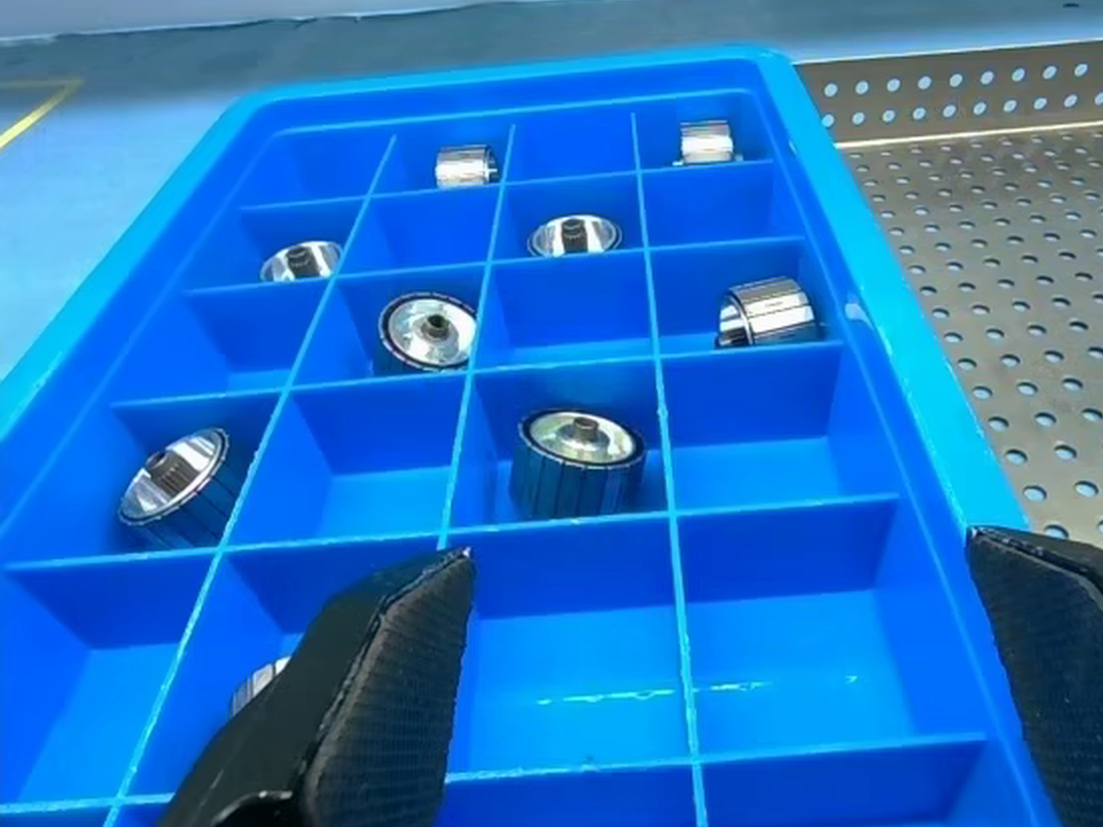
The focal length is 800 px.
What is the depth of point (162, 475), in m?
0.220
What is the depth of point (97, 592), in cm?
19.2
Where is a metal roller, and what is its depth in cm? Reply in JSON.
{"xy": [578, 461], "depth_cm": 20.6}
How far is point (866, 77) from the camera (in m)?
0.405
